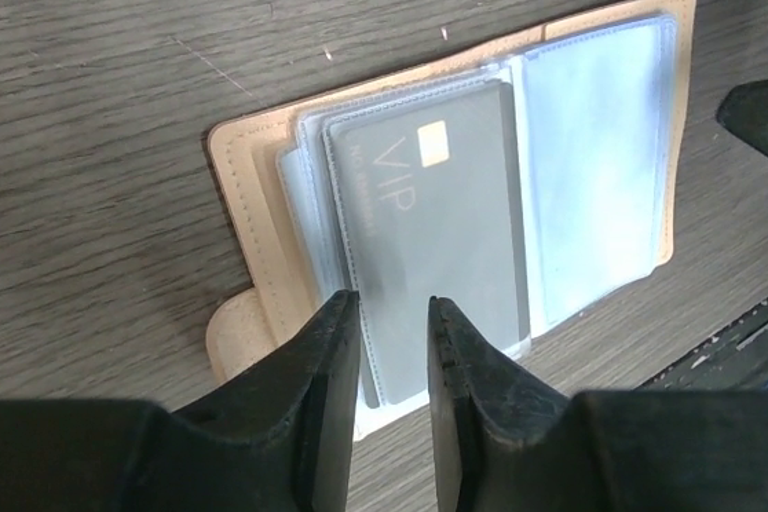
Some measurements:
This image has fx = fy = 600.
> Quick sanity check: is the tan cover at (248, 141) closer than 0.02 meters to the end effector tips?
No
